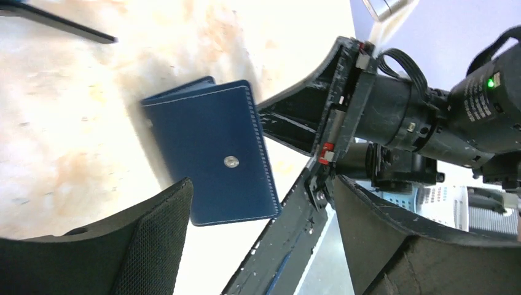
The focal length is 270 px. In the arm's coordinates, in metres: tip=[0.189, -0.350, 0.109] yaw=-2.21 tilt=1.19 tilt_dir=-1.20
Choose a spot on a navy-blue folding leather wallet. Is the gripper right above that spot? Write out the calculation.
Navy-blue folding leather wallet: pixel (207, 127)
Spot straight below the gripper: (166, 175)
Offset right in the image ≈ -0.003 m
Offset up in the image ≈ 0.034 m
Image right, in the arm's axes = (cos(yaw), sin(yaw)) = (cos(-2.21), sin(-2.21)) = (-0.597, -0.803)
Image up, in the arm's axes = (-sin(yaw), cos(yaw)) = (0.803, -0.597)
Move = offset right × image right + offset up × image up = -0.003 × (-0.597, -0.803) + 0.034 × (0.803, -0.597) = (0.029, -0.018) m
Goal = tip + move = (0.189, -0.350) + (0.029, -0.018) = (0.218, -0.368) m
Distance to move = √(0.029² + (-0.018)²) = 0.034 m
Lined up (within 0.02 m)? 0.034 ≥ 0.02, so no
